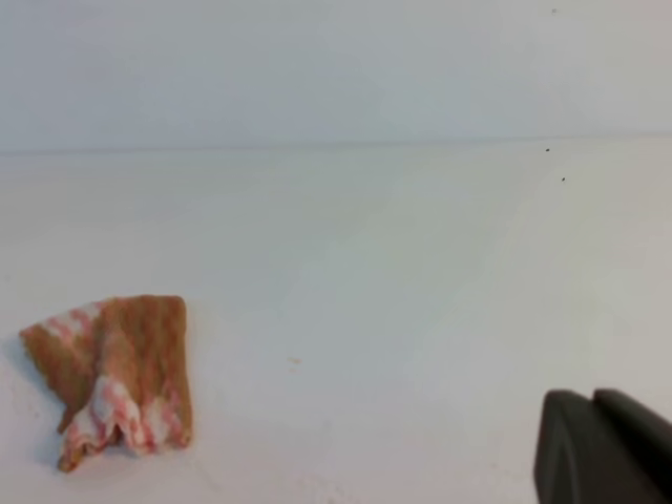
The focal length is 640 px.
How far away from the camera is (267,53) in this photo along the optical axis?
0.538 meters

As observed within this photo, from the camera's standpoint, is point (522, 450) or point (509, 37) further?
point (509, 37)

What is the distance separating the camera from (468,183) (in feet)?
1.749

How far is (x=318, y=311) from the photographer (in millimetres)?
392

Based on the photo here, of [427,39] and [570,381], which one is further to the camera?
[427,39]

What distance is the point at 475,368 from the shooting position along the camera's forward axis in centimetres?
35.7

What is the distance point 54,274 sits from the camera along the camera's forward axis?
1.361 feet

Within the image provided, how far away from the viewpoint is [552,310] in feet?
1.313

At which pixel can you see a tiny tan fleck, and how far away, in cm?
(295, 360), 35.6 cm

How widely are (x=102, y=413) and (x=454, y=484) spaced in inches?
6.48

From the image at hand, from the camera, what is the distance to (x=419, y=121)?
590 mm

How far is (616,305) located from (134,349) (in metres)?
0.294

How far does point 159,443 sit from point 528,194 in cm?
35.6

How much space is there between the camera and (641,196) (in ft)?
1.718

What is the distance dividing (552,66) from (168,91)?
340mm

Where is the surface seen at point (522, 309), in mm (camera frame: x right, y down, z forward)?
(123, 24, 400)

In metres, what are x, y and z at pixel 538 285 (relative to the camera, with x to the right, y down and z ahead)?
(0.140, 0.009, 0.422)

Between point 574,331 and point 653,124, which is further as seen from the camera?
point 653,124
